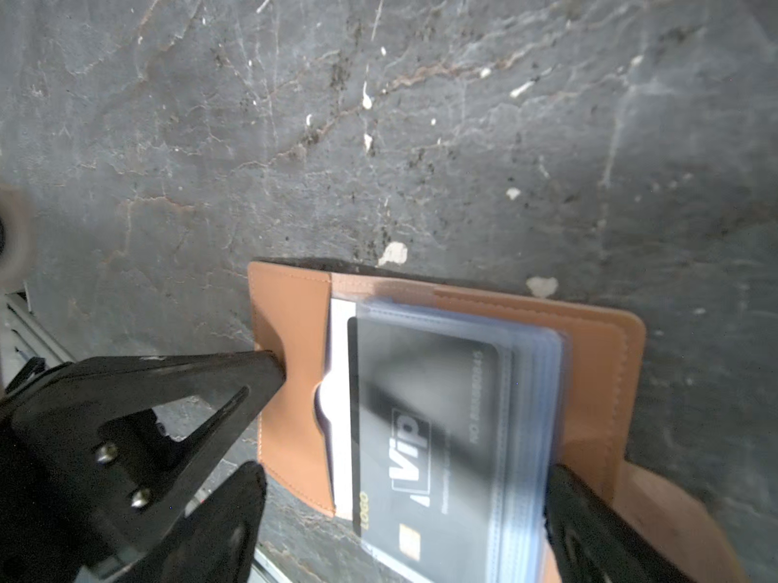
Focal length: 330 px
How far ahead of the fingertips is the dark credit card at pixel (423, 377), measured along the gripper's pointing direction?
0.020 metres
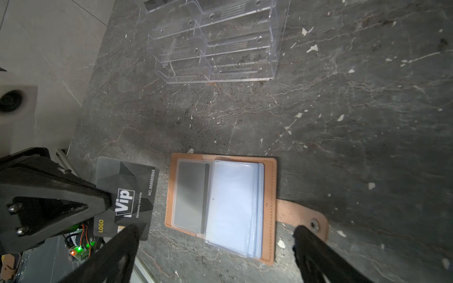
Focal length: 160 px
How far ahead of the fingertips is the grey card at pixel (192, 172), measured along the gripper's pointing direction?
0.124 metres
